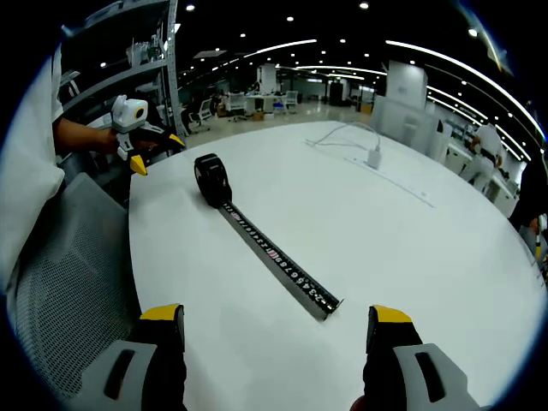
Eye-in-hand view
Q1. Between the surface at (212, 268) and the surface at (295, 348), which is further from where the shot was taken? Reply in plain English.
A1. The surface at (212, 268) is further.

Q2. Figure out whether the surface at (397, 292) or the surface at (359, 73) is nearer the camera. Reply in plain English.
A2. Going with the surface at (397, 292).

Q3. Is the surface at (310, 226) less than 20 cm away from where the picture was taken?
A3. No.

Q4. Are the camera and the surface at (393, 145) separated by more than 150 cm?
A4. No.

